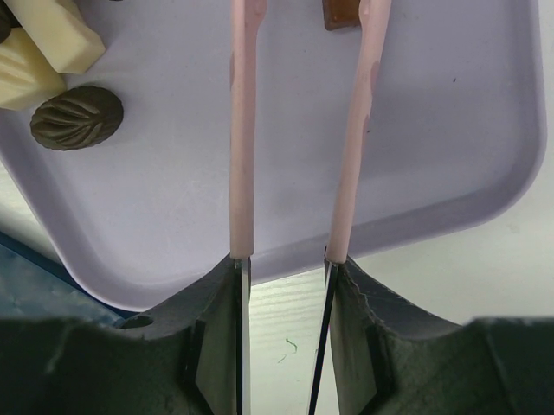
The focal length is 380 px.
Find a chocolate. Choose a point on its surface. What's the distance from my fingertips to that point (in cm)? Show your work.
Where the fingertips would meet: at (286, 251), depth ≈ 15.0 cm
Chocolate: at (77, 118), depth ≈ 15.0 cm
Ahead = object depth − fingertip depth = 15.0 − 15.0 = 0.0 cm
Right of the fingertips ≈ -8.5 cm
Down from the fingertips ≈ -5.3 cm
Distance = √(ahead² + right² + down²) = √(0.0² + (-8.5)² + (-5.3)²) = 10.0 cm
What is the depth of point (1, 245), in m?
0.19
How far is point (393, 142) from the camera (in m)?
0.17
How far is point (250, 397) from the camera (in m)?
0.22
